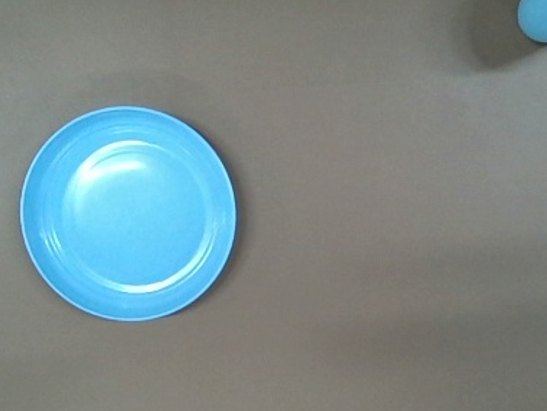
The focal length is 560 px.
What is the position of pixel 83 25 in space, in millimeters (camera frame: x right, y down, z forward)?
(-178, -168, 528)

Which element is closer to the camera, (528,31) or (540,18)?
(540,18)

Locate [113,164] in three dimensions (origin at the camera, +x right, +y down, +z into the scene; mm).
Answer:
(-152, -38, 531)

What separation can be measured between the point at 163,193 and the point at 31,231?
0.128m

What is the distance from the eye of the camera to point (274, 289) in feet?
1.808

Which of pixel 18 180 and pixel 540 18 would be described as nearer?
pixel 540 18

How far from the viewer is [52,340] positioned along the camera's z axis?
547mm

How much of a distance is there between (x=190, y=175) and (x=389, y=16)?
239mm

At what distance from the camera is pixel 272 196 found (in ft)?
1.788

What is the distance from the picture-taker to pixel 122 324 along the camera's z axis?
0.548 meters

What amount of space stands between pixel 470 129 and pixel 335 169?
0.135m

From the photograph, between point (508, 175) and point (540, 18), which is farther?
point (508, 175)

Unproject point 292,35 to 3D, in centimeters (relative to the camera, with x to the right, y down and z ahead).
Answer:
(1.7, -15.9, 53.5)

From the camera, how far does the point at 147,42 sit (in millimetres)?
531

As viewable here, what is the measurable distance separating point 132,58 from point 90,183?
0.124 metres

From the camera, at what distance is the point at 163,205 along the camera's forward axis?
53.6 cm

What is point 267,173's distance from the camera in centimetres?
54.3

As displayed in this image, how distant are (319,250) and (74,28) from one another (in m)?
0.313

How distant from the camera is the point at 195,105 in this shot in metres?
0.537

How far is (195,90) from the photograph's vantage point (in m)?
0.536

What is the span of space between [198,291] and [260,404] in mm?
137
